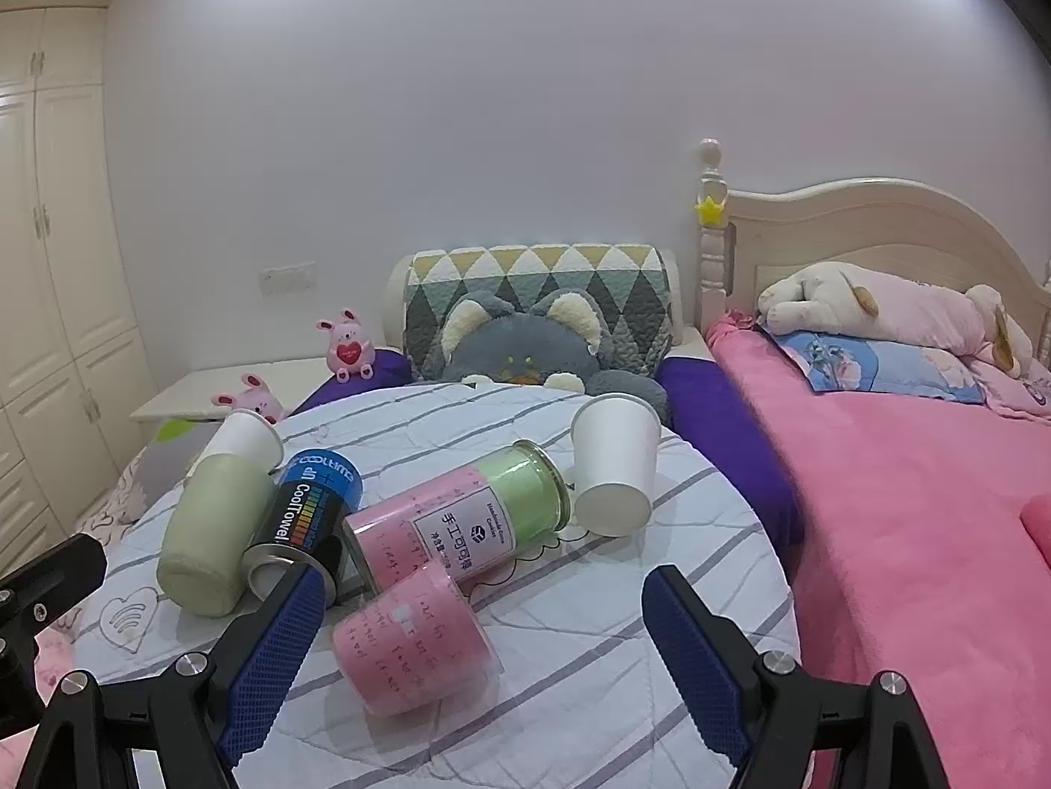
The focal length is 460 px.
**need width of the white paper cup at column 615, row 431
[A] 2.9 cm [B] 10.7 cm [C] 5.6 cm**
C

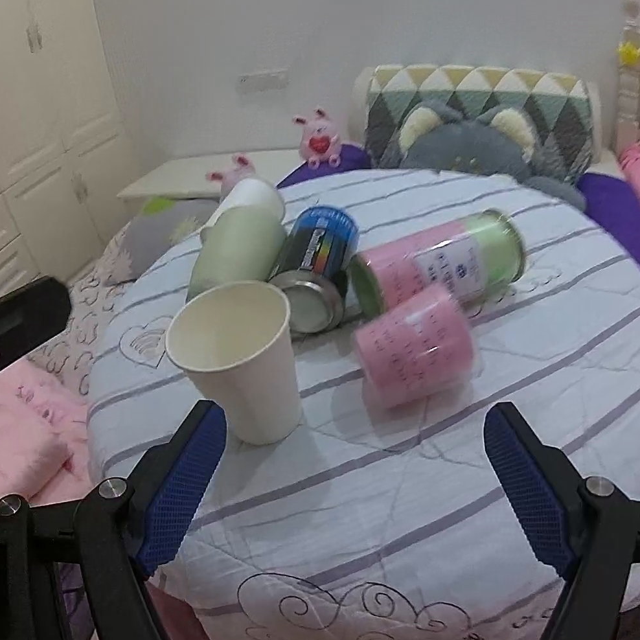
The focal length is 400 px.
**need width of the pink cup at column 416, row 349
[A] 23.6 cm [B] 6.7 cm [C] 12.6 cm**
B

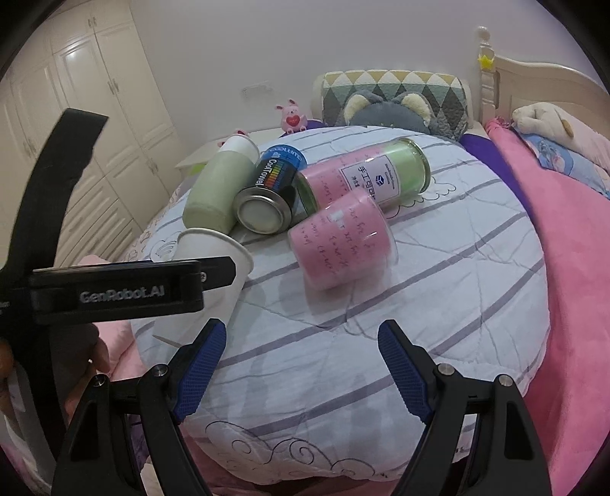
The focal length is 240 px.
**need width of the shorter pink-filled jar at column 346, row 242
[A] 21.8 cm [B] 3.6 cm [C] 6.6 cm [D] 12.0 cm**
C

